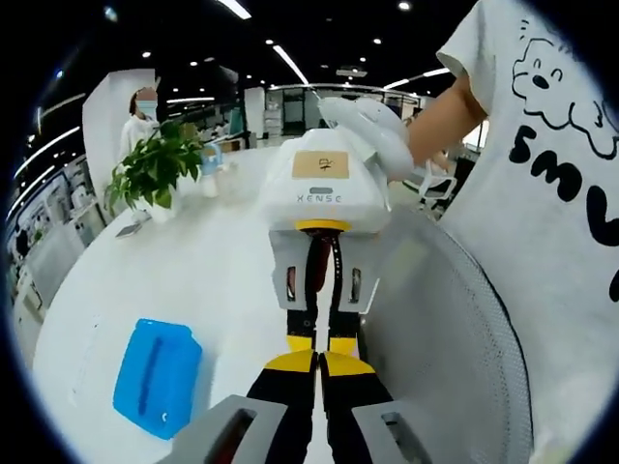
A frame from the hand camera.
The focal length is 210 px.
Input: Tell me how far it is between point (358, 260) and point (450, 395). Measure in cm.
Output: 18.2 centimeters
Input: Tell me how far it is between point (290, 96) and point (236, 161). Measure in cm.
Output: 487.2 centimeters
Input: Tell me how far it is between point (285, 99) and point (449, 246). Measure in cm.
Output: 593.5 centimeters
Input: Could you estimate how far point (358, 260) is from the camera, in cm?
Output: 14.8 centimeters
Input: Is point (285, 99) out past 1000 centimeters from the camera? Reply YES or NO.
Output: NO
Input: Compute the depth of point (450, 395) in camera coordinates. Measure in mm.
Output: 140 millimeters
